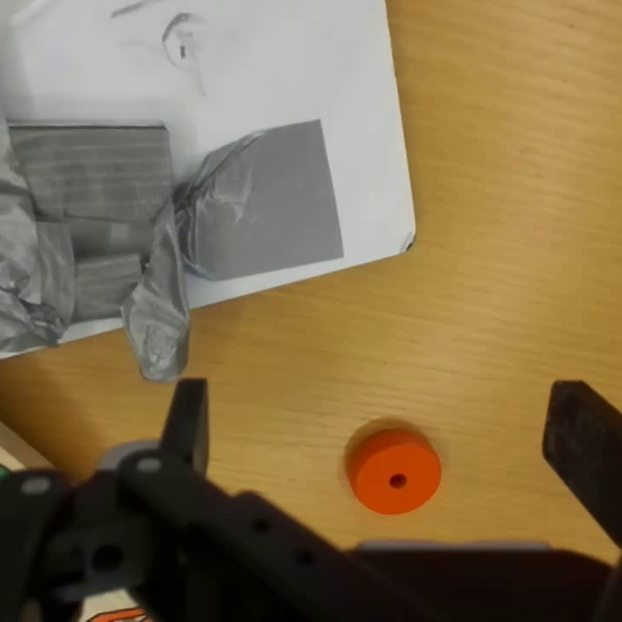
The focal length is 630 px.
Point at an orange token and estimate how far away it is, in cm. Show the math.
Pixel: (393, 465)
Edges: (352, 488), (436, 455)
Apparent size = √((436 - 352)² + (488 - 455)²) = 90 px
Actual size ≈ 3.6 cm
Depth = focal length × actual size / apparent size = 630 × 3.6 / 90 = 25.2 cm
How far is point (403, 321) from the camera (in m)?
0.238
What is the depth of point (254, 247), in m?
0.213
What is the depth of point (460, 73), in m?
0.204
